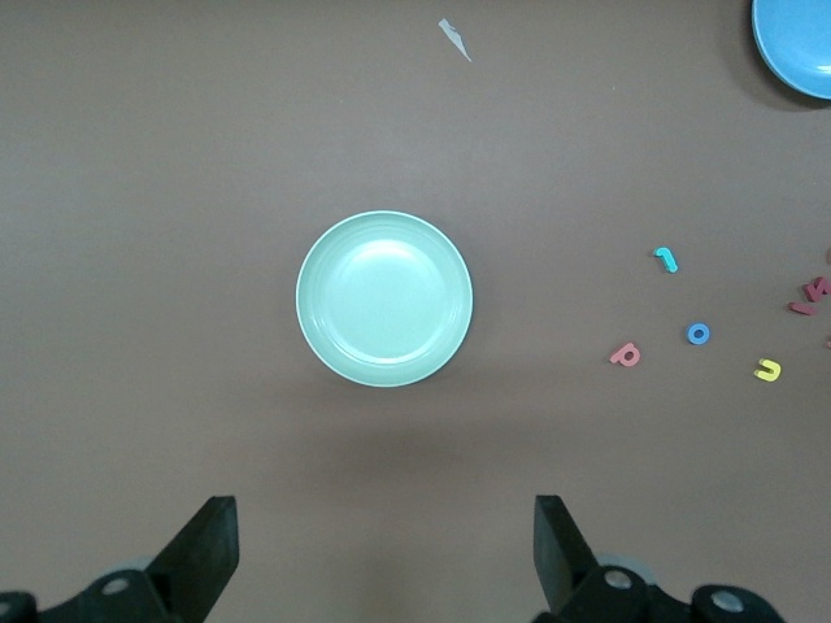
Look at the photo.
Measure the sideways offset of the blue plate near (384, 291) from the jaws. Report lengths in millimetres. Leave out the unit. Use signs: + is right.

-30

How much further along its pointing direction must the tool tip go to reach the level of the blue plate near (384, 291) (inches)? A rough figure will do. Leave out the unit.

17

